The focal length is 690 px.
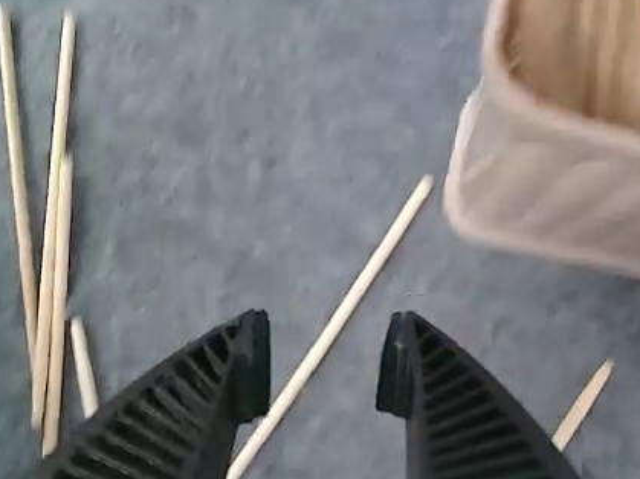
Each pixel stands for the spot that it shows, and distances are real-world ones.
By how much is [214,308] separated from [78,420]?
0.245 ft

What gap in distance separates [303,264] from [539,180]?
0.415 feet

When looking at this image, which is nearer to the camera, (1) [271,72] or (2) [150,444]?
(2) [150,444]

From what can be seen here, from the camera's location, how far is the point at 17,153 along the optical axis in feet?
1.069

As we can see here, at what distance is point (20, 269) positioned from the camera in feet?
1.025

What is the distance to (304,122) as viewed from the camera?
0.313 meters

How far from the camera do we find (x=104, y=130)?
32.5 cm

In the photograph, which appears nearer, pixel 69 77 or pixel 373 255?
pixel 373 255

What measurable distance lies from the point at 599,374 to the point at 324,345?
11.1 cm

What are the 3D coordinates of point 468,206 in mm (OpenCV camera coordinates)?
(60, -13, 279)

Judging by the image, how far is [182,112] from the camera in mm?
322

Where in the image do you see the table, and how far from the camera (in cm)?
[208, 40], 32.9 cm

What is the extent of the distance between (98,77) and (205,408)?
26.6 centimetres

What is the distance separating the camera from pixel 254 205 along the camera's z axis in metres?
0.308

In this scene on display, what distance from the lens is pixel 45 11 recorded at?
34.3cm

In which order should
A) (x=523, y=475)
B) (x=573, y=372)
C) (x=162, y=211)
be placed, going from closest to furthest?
1. (x=523, y=475)
2. (x=573, y=372)
3. (x=162, y=211)

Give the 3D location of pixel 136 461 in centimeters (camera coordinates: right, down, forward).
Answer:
(-2.4, 2.9, 9.2)

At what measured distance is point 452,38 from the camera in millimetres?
313
